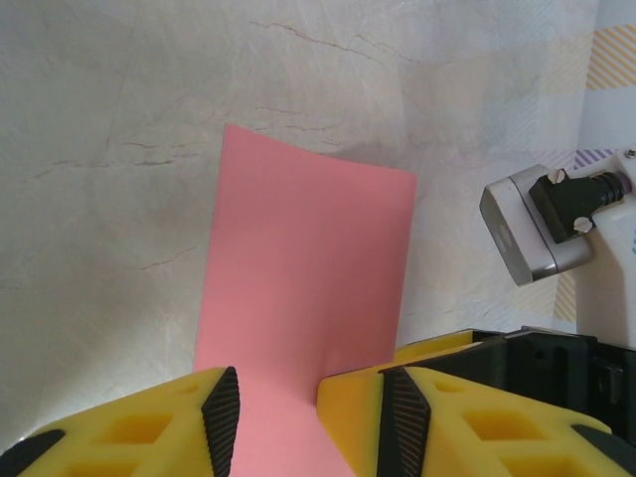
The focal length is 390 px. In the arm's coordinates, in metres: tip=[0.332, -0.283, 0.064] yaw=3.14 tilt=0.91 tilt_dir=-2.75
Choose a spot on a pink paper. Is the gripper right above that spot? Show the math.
Pink paper: at (312, 228)
Spot straight below the gripper: (206, 340)
Gap right in the image ≈ 0.047 m
Gap up in the image ≈ 0.031 m
Image right, in the arm's axes = (cos(yaw), sin(yaw)) = (cos(3.14), sin(3.14)) = (-1.000, 0.002)
Image up, in the arm's axes = (-sin(yaw), cos(yaw)) = (-0.002, -1.000)
Move = gap right × image right + gap up × image up = 0.047 × (-1.000, 0.002) + 0.031 × (-0.002, -1.000) = (-0.047, -0.031) m
Goal = tip + move = (0.332, -0.283) + (-0.047, -0.031) = (0.285, -0.314) m
Distance to move = √((-0.047)² + (-0.031)²) = 0.056 m
Lined up (within 0.02 m)? 0.056 ≥ 0.02, so no
